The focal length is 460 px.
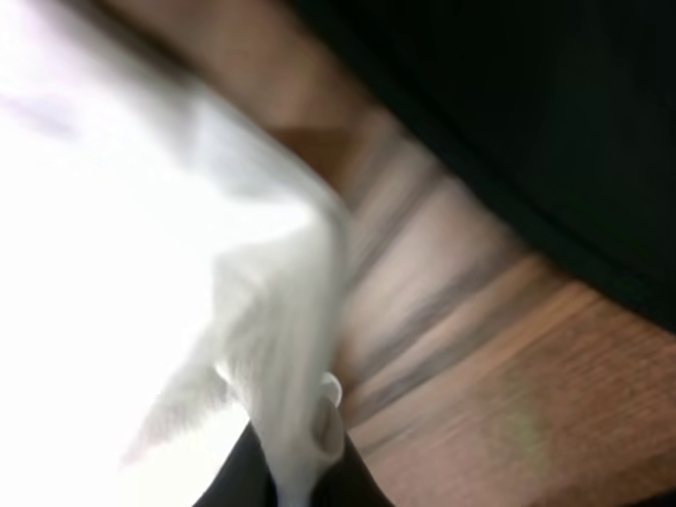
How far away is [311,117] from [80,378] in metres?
0.109

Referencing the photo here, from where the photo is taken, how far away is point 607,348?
108 millimetres

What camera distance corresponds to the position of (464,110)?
0.226ft

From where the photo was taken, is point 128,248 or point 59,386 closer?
point 128,248

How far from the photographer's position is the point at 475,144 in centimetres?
7.3

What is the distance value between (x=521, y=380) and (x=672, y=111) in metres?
0.070

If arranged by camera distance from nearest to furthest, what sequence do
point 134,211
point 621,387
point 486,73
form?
1. point 486,73
2. point 134,211
3. point 621,387

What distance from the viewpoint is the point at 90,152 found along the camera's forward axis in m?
0.082

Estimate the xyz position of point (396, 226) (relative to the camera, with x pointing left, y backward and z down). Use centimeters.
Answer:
(-1.1, -8.9, -0.5)

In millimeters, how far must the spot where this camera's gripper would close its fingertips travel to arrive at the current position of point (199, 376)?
42

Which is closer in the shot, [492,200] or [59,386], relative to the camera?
[492,200]

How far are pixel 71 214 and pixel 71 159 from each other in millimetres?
14

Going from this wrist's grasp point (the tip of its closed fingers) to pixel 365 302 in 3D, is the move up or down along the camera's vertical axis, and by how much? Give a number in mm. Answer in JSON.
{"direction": "up", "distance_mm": 24}

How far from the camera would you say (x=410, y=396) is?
0.125 m

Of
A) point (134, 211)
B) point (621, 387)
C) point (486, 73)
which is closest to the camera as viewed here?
point (486, 73)

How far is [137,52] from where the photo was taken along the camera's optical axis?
7.2 cm

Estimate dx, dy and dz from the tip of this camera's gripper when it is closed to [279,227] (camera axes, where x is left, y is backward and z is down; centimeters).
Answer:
(0.2, 0.4, -4.0)

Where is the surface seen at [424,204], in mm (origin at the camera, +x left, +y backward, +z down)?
(-16, -86, -9)

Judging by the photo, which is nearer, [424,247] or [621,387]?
[424,247]

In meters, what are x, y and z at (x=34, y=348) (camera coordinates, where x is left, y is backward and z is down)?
(0.087, -0.122, 0.027)

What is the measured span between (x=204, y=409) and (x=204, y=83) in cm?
9.9

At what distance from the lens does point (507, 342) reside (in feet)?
0.357

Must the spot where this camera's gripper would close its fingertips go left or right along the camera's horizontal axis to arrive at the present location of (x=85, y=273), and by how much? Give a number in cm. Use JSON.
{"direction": "left", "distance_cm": 5.0}

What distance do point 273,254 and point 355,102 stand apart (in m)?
0.036

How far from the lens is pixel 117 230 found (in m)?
0.093

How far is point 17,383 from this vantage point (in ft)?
0.443

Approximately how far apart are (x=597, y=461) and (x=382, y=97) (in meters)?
0.129
